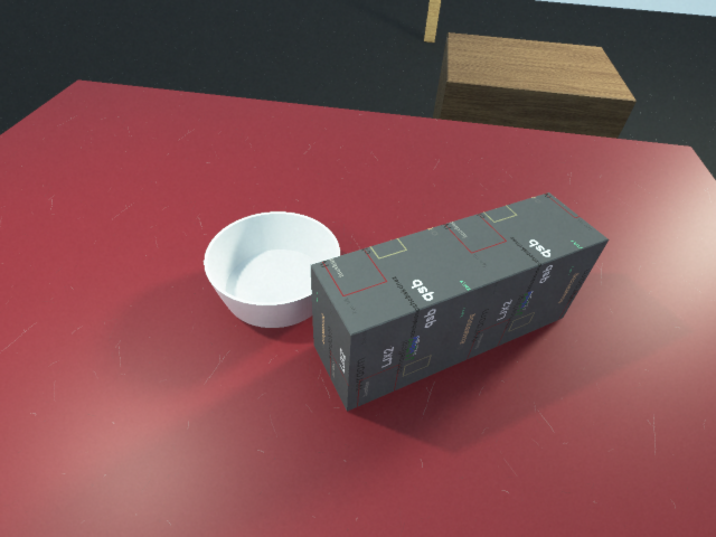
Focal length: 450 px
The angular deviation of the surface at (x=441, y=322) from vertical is 0°.
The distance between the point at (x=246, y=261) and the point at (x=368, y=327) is 8.7 in.
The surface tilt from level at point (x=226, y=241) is 79°.
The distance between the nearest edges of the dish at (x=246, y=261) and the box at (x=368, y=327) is 0.8 in.
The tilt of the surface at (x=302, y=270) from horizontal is 0°.
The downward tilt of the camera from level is 45°.
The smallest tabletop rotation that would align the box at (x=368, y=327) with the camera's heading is 61°.
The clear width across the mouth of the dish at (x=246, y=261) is 4.7 in.
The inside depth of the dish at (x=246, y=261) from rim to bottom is 1.6 in.
